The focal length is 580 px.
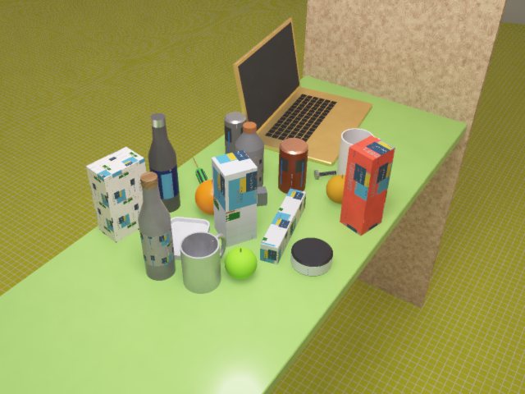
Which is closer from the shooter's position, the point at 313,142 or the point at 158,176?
the point at 158,176

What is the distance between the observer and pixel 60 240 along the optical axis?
7.736 feet

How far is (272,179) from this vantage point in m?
1.413

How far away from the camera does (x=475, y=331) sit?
2.023 metres

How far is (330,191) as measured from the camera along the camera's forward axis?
1311mm

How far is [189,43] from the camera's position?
394.0 centimetres

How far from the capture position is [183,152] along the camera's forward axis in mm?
2887

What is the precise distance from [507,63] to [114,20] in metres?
2.767

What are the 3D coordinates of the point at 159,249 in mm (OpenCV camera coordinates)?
(-194, 98, 1089)

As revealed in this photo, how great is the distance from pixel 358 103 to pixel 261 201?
21.82 inches

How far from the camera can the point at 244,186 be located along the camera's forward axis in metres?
1.141

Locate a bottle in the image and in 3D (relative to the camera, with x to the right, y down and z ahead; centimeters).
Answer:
(164, 163), at (-20.8, -7.0, 122.4)

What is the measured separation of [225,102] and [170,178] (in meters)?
2.109

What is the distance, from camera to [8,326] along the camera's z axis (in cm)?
104.5

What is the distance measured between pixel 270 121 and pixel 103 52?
2.551m

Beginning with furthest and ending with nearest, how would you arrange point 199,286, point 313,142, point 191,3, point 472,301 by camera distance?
point 191,3, point 472,301, point 313,142, point 199,286

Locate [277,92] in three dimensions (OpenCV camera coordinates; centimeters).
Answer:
(4.3, -29.6, 163.5)

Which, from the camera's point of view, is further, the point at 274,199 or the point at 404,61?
the point at 404,61
